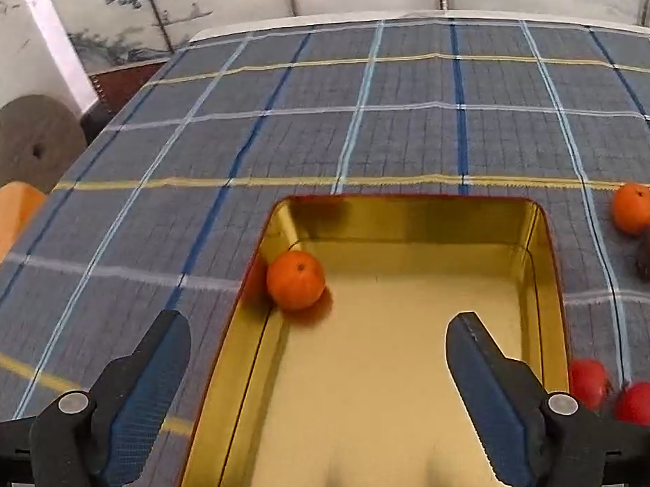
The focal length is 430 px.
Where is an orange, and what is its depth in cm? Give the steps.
Position in the image: (297, 279)
Endpoints: (282, 254), (309, 307)
Apparent size = √((309 − 282)² + (307 − 254)²) = 59 px
Physical size ≈ 3.7 cm
Distance = focal length × physical size / apparent size = 430 × 3.7 / 59 = 27.0 cm
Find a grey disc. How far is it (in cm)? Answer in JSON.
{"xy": [34, 138], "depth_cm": 134.0}
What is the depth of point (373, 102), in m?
0.426
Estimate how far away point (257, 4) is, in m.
1.180
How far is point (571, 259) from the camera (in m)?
0.254
